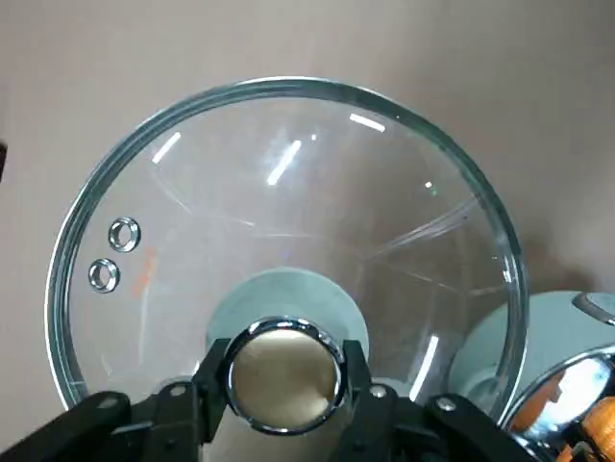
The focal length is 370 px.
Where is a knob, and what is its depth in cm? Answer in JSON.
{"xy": [283, 374], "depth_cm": 12.1}
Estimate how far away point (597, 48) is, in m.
0.393
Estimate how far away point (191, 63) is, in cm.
40.9
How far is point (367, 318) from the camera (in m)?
0.419
